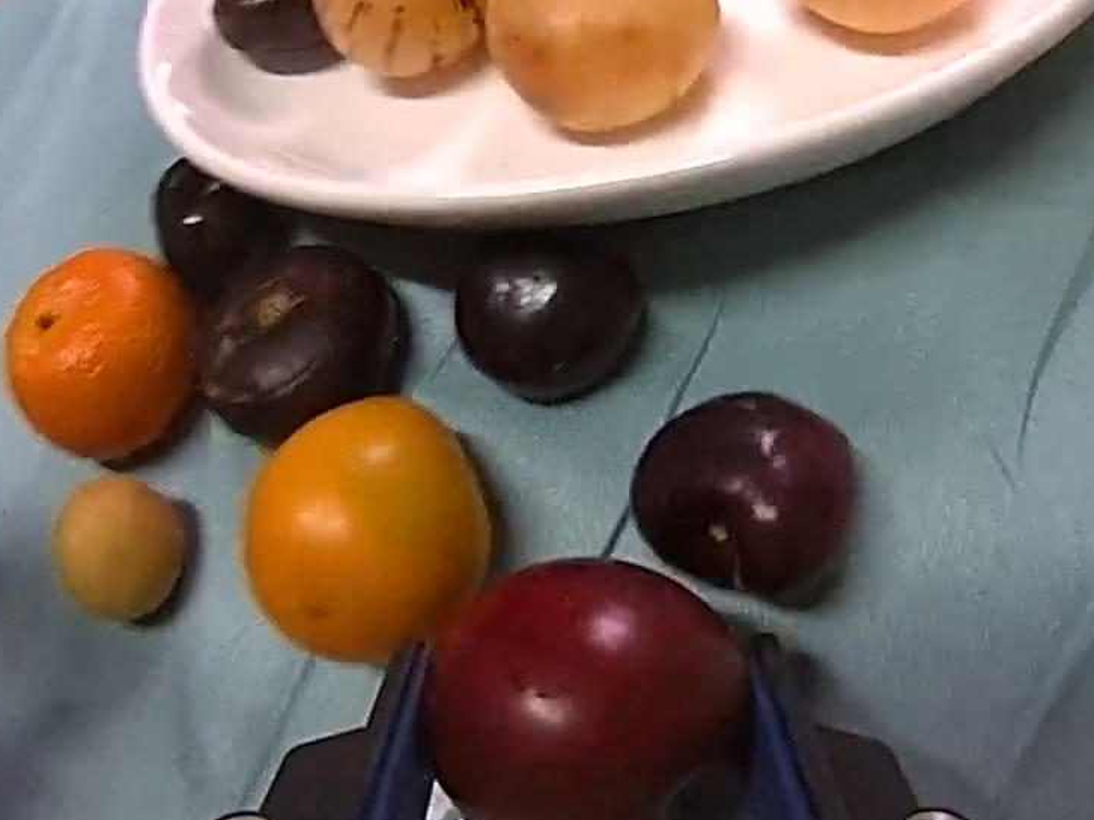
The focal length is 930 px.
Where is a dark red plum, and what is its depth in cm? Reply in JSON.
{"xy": [584, 712], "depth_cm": 9.7}
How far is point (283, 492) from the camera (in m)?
0.130
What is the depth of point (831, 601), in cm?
13.4
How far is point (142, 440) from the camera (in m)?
0.173
